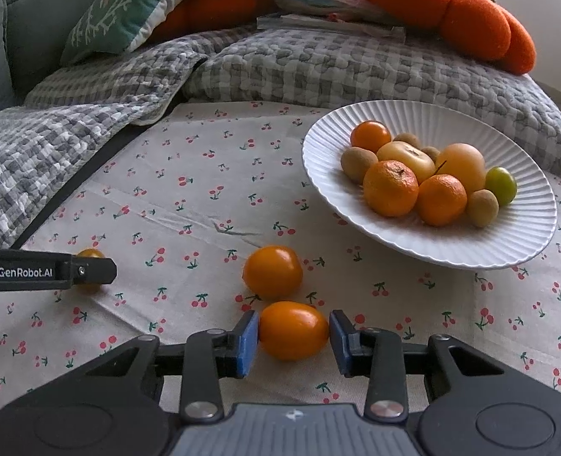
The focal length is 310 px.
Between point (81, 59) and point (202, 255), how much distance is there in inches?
25.66

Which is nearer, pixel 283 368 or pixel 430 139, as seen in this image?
pixel 283 368

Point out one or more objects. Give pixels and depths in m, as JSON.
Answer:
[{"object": "white ribbed plate", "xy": [520, 236], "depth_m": 0.169}, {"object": "green pillow", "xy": [135, 3], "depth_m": 0.377}, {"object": "oval orange tomato", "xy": [293, 330], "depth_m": 0.135}]

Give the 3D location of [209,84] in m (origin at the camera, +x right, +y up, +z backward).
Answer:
(-0.097, 0.194, -0.389)

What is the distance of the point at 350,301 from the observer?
0.190 m

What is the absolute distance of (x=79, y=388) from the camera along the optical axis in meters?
0.055

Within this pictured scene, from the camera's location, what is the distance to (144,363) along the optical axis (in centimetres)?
7.2

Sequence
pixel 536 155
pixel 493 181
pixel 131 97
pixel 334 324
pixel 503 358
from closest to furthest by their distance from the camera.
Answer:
pixel 334 324 → pixel 503 358 → pixel 493 181 → pixel 536 155 → pixel 131 97

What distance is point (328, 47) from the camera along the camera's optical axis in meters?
0.359

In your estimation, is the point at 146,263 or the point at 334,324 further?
the point at 146,263

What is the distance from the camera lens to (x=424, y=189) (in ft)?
0.637

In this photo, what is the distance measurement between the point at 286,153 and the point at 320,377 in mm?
212

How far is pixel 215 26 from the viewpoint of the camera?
510 millimetres

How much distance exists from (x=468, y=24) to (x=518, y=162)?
0.798 ft

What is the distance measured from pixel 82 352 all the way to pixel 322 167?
21.6 centimetres

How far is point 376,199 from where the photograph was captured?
7.63 inches

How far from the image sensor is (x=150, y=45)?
0.448m

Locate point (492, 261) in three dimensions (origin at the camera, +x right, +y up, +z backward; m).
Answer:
(0.121, -0.018, -0.150)
